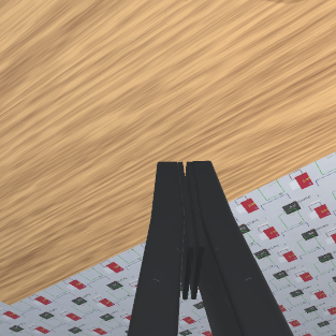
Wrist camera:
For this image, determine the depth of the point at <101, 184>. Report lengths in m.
0.464
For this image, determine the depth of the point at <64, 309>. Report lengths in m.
2.076
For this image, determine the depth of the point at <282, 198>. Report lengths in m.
1.626
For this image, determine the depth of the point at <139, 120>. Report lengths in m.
0.403
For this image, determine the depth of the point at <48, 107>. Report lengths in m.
0.378
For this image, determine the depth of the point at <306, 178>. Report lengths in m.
1.560
